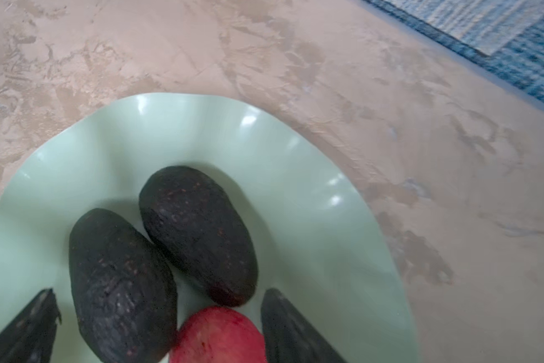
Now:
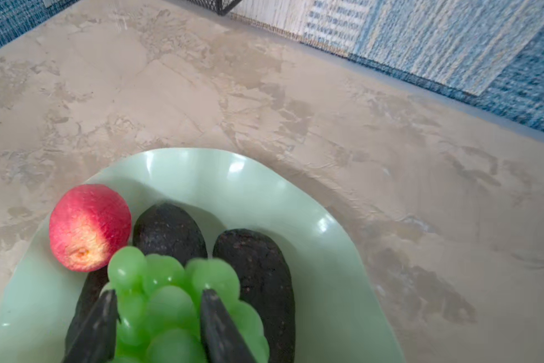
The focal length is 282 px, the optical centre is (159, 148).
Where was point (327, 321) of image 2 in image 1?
[331, 291]
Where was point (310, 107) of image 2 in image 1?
[320, 52]
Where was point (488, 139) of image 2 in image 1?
[492, 105]
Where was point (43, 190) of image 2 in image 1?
[8, 127]
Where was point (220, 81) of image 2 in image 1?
[222, 9]
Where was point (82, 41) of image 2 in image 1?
out of view
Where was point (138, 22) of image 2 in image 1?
out of view
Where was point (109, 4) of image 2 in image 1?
out of view
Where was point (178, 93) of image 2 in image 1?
[172, 19]
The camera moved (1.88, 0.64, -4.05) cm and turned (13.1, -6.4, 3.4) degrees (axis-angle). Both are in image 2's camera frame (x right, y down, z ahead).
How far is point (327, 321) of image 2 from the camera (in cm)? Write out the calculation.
In image 1: (331, 291)
Lens distortion: small, but non-square pixels can throw off triangulation
Depth: about 16.8 cm
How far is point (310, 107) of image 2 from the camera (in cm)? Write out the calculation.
In image 1: (320, 52)
Lens distortion: small, but non-square pixels can throw off triangulation
Depth: about 31.7 cm
